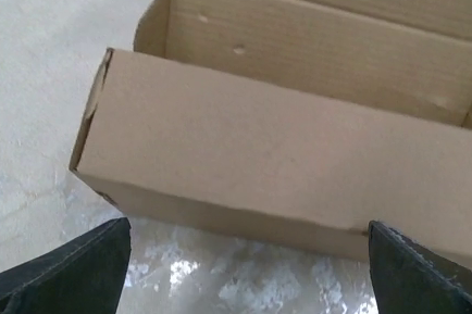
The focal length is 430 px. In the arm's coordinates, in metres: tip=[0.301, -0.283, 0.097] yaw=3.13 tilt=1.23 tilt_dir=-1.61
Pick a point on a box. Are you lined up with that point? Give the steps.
Box: pixel (347, 5)
Going straight down, the gripper lands at: (239, 267)
Gap right in the image ≈ 0.046 m
Gap up in the image ≈ 0.114 m
Image right, in the arm's axes = (cos(yaw), sin(yaw)) = (cos(3.13), sin(3.13)) = (-1.000, 0.012)
Image up, in the arm's axes = (-sin(yaw), cos(yaw)) = (-0.012, -1.000)
Move = gap right * image right + gap up * image up = 0.046 * (-1.000, 0.012) + 0.114 * (-0.012, -1.000) = (-0.047, -0.113) m
Target = tip + move = (0.301, -0.283) + (-0.047, -0.113) = (0.254, -0.396) m
Length of the move = sqrt((-0.047)^2 + (-0.113)^2) = 0.122 m
Lined up (within 0.02 m)? 0.122 >= 0.02, so no
